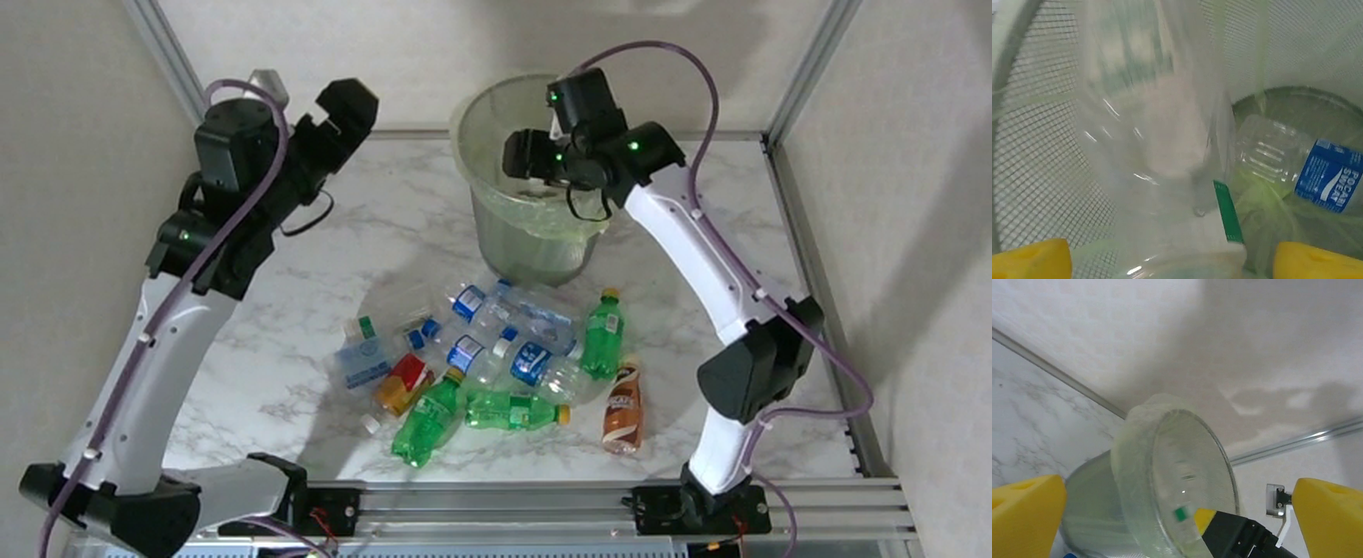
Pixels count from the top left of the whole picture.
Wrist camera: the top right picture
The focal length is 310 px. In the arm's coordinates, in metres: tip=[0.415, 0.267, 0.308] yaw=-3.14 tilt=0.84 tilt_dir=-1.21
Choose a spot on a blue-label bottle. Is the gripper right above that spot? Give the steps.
Blue-label bottle: at (1318, 173)
Spot straight below the gripper: (1189, 255)
Error right in the image: about 0.059 m
Error up in the image: about 0.067 m
Image right, in the arm's axes = (cos(yaw), sin(yaw)) = (cos(-3.14), sin(-3.14)) = (-1.000, -0.002)
Image up, in the arm's axes = (-sin(yaw), cos(yaw)) = (0.002, -1.000)
Move = error right * image right + error up * image up = 0.059 * (-1.000, -0.002) + 0.067 * (0.002, -1.000) = (-0.059, -0.067) m
Target = tip + move = (0.415, 0.267) + (-0.059, -0.067) = (0.356, 0.200) m
Distance to move = sqrt((-0.059)^2 + (-0.067)^2) = 0.089 m
Lined up (within 0.02 m)? 0.089 >= 0.02, so no
